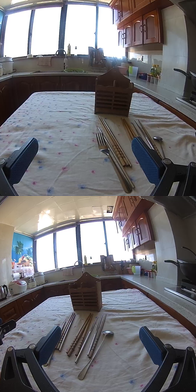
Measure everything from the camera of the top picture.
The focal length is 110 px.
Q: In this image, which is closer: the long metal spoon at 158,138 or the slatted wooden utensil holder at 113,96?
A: The long metal spoon
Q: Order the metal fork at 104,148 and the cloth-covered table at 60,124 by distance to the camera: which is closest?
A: The metal fork
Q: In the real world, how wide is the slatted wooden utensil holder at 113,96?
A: 144 millimetres
